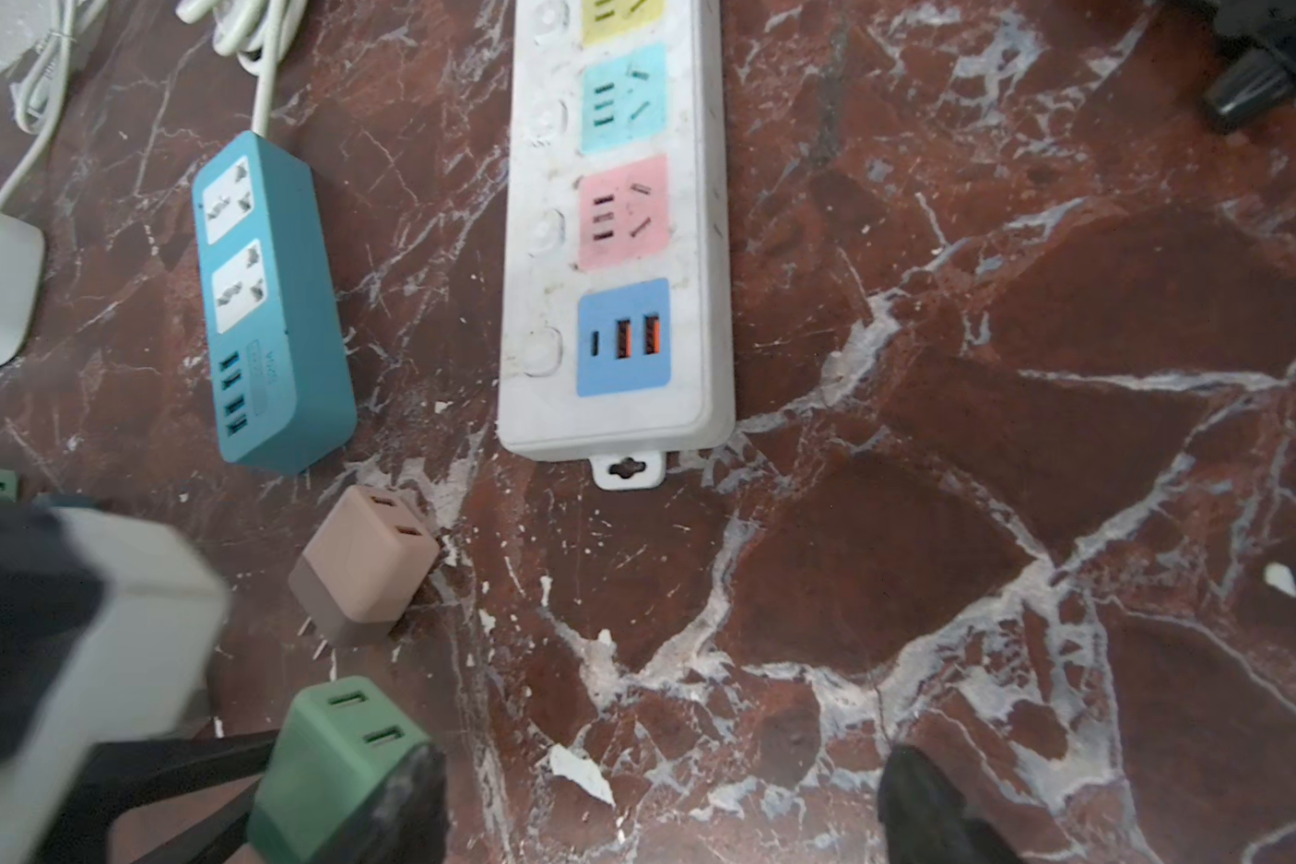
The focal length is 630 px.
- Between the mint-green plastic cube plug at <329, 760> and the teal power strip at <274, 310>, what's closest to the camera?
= mint-green plastic cube plug
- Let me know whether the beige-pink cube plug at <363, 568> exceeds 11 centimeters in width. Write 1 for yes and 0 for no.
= 0
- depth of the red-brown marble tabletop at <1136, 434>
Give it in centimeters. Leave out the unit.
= 16.9
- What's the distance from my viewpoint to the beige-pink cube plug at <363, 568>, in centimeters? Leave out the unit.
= 23.5
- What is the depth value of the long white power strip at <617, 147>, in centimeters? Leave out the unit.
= 21.9
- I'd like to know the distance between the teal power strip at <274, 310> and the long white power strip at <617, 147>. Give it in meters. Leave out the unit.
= 0.173
